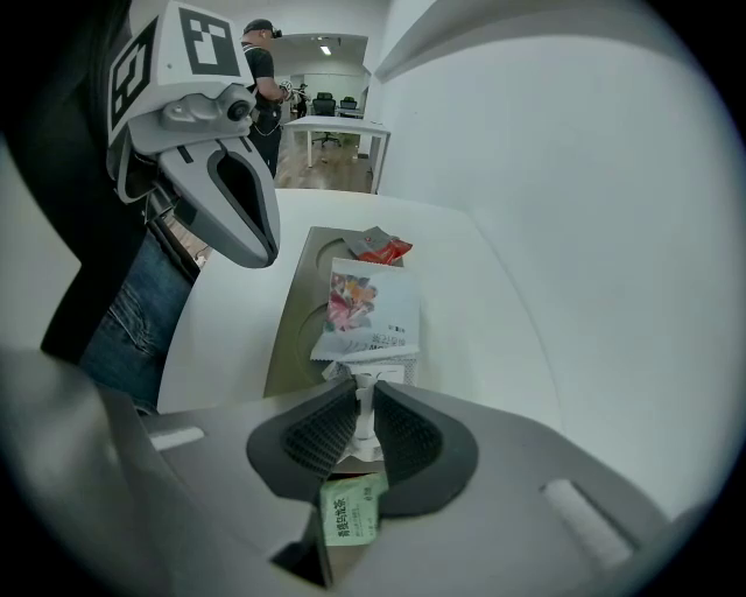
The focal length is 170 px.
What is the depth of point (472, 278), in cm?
31.1
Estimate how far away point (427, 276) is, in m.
0.292
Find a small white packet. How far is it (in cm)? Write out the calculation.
Pixel: (374, 301)
Edge pixels: (328, 308), (419, 308)
Apparent span = 419 - 328 = 91 px
Real span ~ 8.0 cm
Depth = focal length * real span / apparent span = 170 * 8.0 / 91 = 14.9 cm
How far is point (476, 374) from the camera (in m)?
0.209
